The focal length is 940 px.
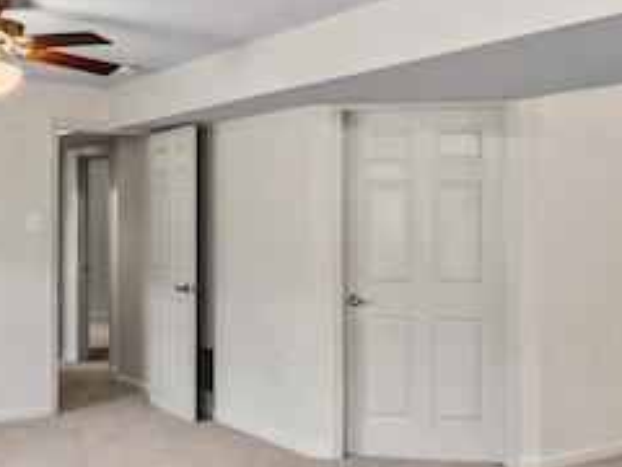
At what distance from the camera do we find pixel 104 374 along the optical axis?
8021 millimetres

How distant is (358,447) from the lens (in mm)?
5446

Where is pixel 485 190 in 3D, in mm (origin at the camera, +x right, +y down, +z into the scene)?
(970, -240, 5284)

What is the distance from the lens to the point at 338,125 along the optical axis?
5.37m

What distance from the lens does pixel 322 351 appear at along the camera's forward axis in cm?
539

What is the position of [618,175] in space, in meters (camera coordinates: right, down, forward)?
(1.78, -0.34, 5.55)

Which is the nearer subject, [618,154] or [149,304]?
[618,154]

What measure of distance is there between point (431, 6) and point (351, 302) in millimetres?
2172

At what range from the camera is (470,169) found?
17.4 ft

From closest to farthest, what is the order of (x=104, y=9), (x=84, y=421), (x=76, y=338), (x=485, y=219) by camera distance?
(x=104, y=9)
(x=485, y=219)
(x=84, y=421)
(x=76, y=338)

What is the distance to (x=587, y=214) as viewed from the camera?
17.7ft

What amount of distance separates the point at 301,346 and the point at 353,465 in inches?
29.3

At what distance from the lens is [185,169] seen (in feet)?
20.6

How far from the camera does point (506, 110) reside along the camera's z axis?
5176 mm

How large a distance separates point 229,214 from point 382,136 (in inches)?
49.0

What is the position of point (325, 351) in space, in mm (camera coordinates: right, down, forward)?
(77, 669, 5387)

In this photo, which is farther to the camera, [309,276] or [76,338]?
[76,338]

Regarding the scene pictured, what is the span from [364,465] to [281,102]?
2047 mm

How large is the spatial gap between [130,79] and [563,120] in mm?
2791

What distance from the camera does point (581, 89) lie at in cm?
480

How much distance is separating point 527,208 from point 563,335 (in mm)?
741

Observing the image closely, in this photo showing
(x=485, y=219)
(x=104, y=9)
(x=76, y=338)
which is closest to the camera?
(x=104, y=9)

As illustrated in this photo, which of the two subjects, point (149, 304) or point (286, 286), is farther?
point (149, 304)
